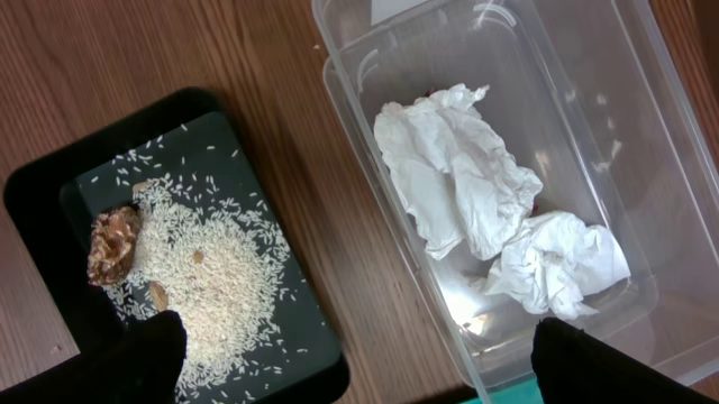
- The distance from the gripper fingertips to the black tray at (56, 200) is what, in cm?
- Looks like 34.4 cm.
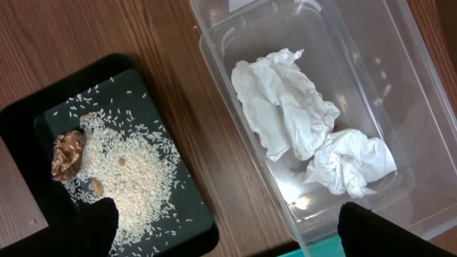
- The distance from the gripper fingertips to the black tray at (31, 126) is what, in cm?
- Looks like 34.9 cm.
